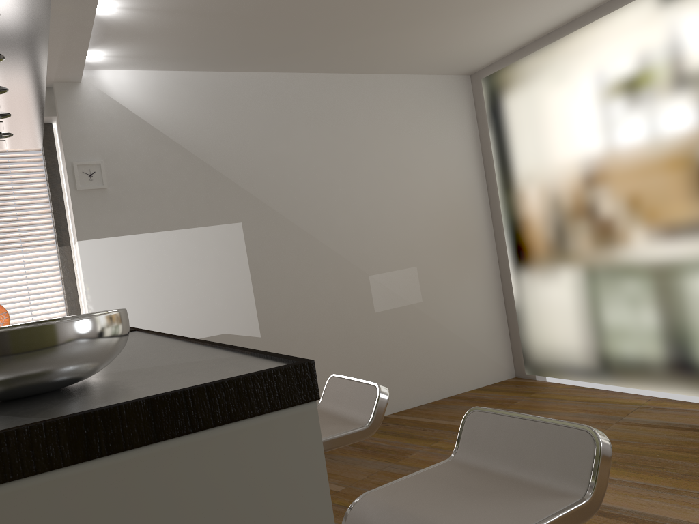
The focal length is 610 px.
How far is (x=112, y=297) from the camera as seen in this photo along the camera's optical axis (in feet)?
12.9

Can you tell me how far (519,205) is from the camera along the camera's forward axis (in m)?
5.11

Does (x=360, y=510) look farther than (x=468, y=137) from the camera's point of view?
No

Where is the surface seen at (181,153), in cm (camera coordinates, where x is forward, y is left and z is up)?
(420, 116, 75)

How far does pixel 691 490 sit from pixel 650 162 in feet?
7.11

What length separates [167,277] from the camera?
4.10 meters

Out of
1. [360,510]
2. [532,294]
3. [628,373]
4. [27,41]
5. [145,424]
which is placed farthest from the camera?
[532,294]

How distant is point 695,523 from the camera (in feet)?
8.02

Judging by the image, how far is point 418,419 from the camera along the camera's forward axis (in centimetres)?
455

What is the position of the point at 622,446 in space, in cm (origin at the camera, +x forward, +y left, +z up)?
(340, -153, -104)

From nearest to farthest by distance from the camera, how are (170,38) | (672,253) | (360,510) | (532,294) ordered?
(360,510)
(170,38)
(672,253)
(532,294)

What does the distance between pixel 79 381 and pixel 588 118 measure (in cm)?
425

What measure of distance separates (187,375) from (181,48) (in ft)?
11.3

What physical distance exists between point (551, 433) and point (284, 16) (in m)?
3.05

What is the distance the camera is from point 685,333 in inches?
156

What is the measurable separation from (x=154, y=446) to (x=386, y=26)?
3766mm

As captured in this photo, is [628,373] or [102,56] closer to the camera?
[102,56]

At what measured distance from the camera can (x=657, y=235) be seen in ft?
13.2

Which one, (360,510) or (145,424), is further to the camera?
(360,510)

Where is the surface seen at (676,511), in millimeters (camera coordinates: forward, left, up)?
(2569, -1386, -1059)

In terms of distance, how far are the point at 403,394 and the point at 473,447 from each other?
350 centimetres

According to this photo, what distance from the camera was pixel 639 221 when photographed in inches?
163

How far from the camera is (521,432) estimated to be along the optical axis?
1354mm
